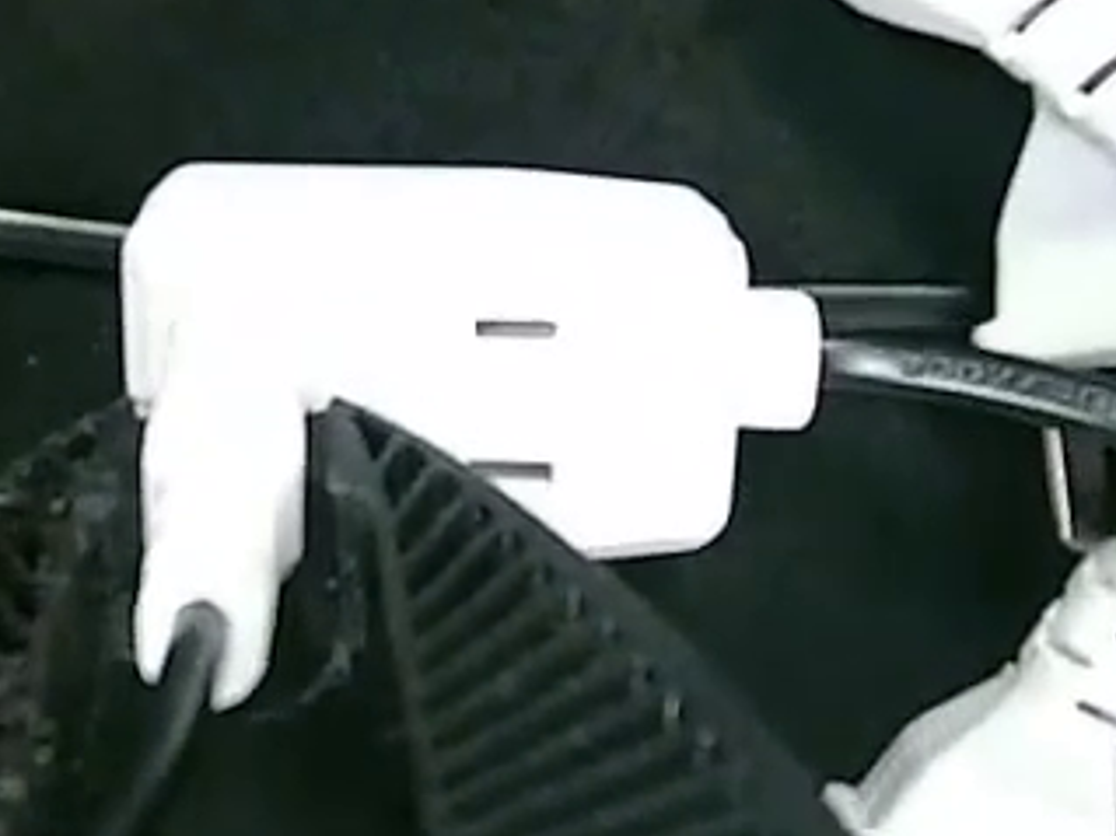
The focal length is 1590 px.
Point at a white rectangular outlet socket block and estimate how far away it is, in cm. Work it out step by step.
Pixel: (453, 369)
Endpoints: (127, 319), (816, 388)
Apparent size = √((816 - 127)² + (388 - 319)²) = 692 px
Actual size ≈ 5.5 cm
Distance from the camera = focal length · actual size / apparent size = 1590 · 5.5 / 692 = 12.6 cm
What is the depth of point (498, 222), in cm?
12.4
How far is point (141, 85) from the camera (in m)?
0.138
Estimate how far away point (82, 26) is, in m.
0.138
